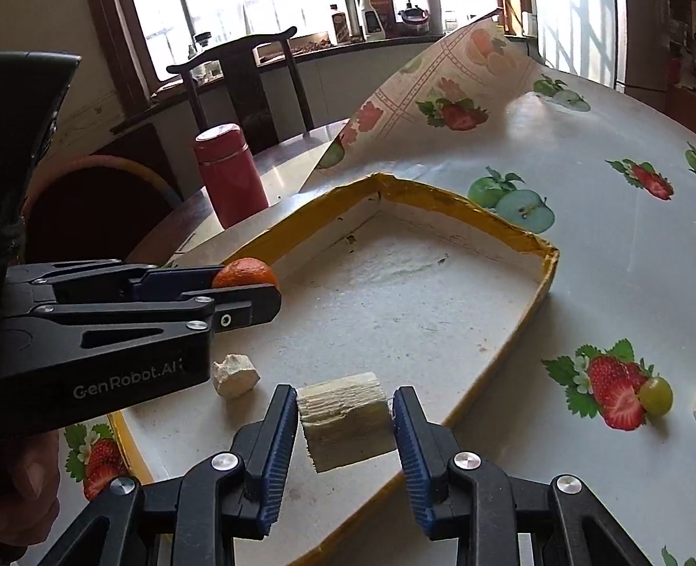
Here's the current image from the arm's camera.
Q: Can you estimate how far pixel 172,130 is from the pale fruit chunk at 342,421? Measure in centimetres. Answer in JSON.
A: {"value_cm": 124.4}
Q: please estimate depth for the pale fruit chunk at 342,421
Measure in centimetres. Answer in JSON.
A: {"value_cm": 10.7}
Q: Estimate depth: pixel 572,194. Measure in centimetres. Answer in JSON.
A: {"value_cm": 28.7}
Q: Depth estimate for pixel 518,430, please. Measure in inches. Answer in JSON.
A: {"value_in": 6.7}
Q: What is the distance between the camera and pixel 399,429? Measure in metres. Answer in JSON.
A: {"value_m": 0.102}
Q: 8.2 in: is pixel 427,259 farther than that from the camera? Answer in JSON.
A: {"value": true}
